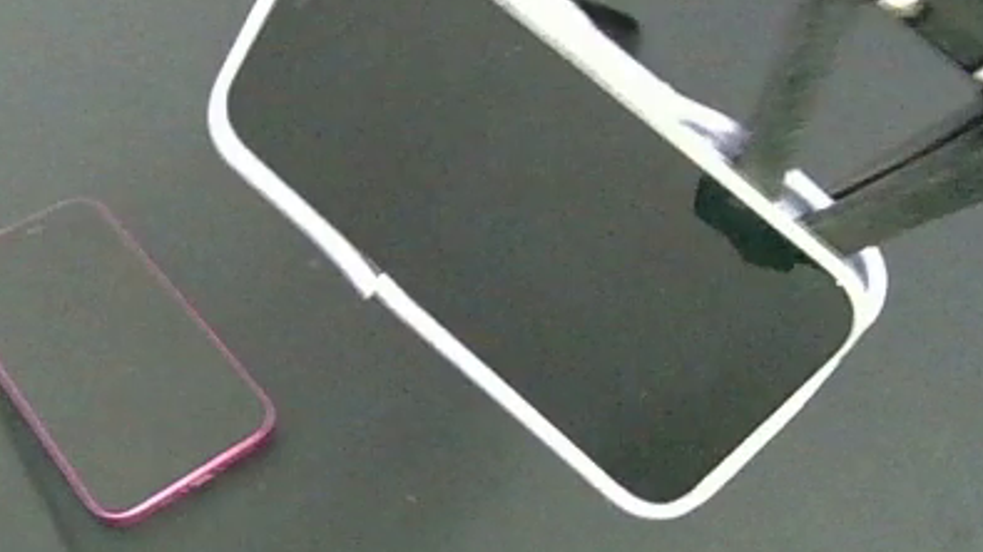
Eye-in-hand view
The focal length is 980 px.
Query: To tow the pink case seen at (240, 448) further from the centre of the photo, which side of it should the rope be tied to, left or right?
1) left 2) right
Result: 1)
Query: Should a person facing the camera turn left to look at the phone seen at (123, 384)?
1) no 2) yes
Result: 1)
